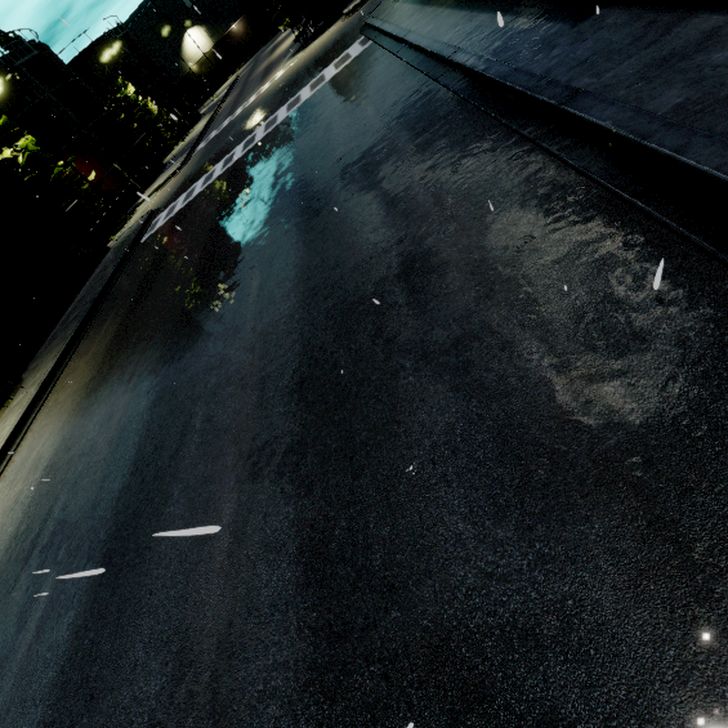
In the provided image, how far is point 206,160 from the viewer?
24867mm

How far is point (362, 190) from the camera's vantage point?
813cm

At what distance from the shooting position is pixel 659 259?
359cm

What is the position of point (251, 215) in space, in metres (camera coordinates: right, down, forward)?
(-3.26, -4.30, 11.68)

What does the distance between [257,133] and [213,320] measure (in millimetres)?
15398

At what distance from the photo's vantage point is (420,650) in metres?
2.92

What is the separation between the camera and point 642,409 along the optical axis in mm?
2996

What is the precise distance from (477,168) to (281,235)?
4.80 m

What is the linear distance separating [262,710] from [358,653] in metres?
0.96

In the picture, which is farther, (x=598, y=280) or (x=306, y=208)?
(x=306, y=208)

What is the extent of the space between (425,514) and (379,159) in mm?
7567

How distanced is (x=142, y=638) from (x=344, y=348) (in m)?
3.93

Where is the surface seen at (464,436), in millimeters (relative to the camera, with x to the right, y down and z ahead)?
(874, 626, 3671)

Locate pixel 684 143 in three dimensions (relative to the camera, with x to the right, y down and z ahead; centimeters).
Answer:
(290, -200, 377)

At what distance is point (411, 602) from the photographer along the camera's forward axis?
10.3 feet

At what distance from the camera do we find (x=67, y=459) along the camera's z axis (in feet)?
29.0

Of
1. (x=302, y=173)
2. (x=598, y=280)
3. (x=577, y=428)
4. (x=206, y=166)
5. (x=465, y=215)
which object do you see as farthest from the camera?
(x=206, y=166)

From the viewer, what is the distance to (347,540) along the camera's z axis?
3.74 meters

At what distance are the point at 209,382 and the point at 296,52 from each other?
111 ft

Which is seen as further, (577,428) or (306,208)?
(306,208)

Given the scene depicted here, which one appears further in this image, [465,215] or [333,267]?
[333,267]

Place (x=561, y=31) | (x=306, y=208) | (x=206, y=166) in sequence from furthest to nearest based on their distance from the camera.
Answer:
(x=206, y=166), (x=306, y=208), (x=561, y=31)

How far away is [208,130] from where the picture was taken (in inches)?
1448
